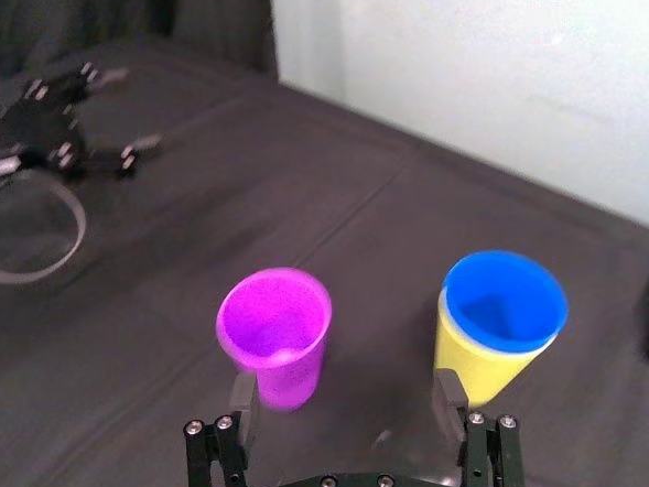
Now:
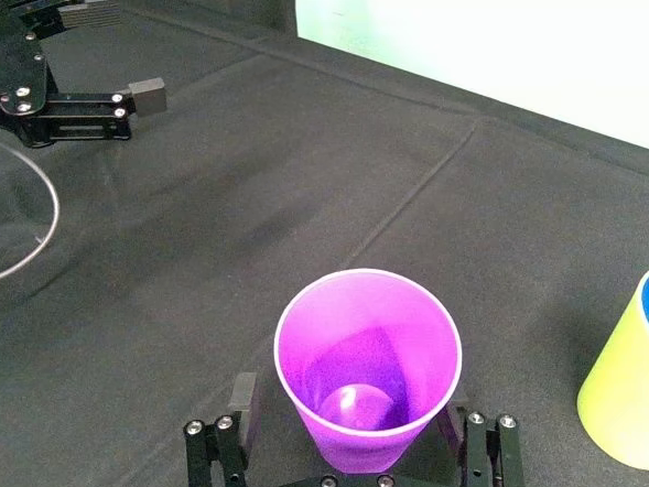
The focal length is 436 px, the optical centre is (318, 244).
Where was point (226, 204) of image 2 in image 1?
[207, 222]
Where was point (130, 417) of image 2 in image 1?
[133, 370]
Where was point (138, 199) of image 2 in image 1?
[140, 217]
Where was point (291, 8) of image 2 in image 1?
[274, 49]
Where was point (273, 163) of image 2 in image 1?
[245, 190]
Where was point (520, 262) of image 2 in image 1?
[420, 267]
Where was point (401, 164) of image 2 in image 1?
[344, 192]
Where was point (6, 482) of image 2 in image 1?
[50, 409]
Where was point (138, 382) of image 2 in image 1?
[138, 348]
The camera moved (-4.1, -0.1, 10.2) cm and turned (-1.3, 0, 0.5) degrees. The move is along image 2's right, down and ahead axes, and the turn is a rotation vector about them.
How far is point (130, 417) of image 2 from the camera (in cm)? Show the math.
In image 1: (133, 370)
Lens distortion: small
With the camera's turn undone = (133, 370) rotated by (1.3, 0, -0.5) degrees = (135, 361)
Disparity in y = 361 - 417 = -56 px
Pixels from centre = 361 - 244 = 117 px
Depth = (focal length * move down - pixels from centre * move ahead) / disparity = (436 * (-0.1) - 117 * 10.2) / (-56) = (-43.6 - 1193.4) / (-56) = -1237 / (-56) = 22.1 cm
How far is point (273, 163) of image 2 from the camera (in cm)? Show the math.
In image 1: (245, 190)
Lens distortion: small
With the camera's turn undone = (245, 190) rotated by (1.3, 0, -0.5) degrees = (244, 181)
Disparity in x = 244 - 273 = -29 px
Pixels from centre = 244 - 318 = -74 px
Depth = (focal length * move right - pixels from centre * move ahead) / disparity = (436 * (-4.1) - (-74) * 10.2) / (-29) = (-1787.6 - (-754.8)) / (-29) = -1032.8 / (-29) = 35.6 cm
